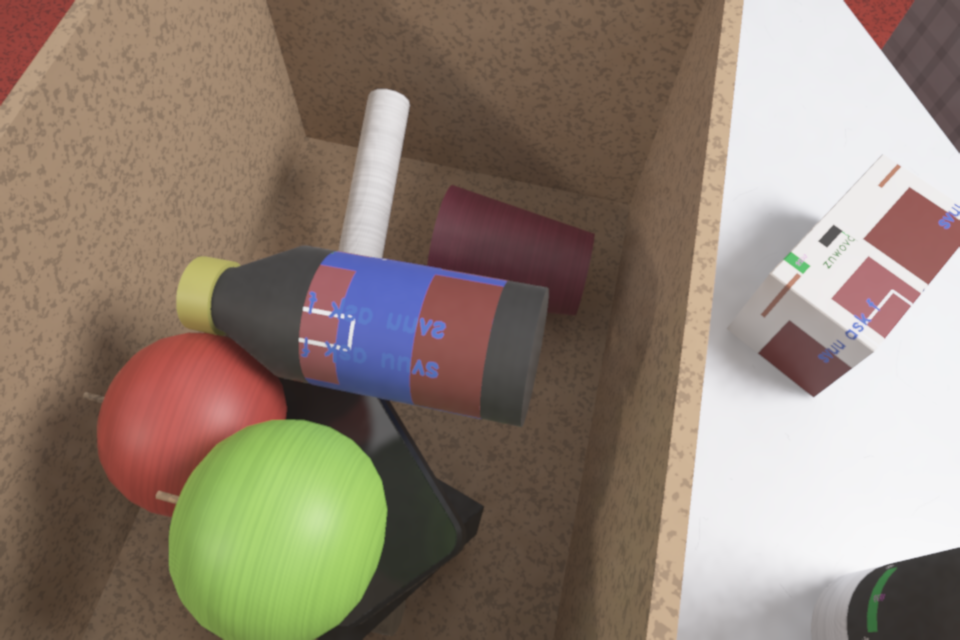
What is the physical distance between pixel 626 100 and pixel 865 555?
0.983 ft

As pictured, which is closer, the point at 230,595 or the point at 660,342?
the point at 230,595

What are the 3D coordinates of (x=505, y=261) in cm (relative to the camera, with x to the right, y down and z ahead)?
(1.5, -3.4, 40.8)

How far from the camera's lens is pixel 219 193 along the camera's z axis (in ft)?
1.364

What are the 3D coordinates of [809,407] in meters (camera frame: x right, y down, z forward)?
(0.208, 0.055, 0.446)

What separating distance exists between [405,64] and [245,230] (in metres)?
0.148

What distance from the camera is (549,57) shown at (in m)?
0.407

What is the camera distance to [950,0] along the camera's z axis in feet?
2.204

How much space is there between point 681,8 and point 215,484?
0.313 meters

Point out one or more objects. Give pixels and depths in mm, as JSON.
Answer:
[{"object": "bottle", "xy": [377, 327], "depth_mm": 246}]

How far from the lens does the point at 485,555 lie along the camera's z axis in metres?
0.400

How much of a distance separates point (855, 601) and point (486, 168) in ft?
1.140

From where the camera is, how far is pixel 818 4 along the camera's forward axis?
1.995ft

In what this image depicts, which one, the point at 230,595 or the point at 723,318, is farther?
the point at 723,318

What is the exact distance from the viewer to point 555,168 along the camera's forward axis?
1.614ft

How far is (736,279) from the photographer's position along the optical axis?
486mm

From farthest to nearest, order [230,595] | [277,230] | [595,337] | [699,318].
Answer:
1. [277,230]
2. [595,337]
3. [699,318]
4. [230,595]

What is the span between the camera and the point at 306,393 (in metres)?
0.310
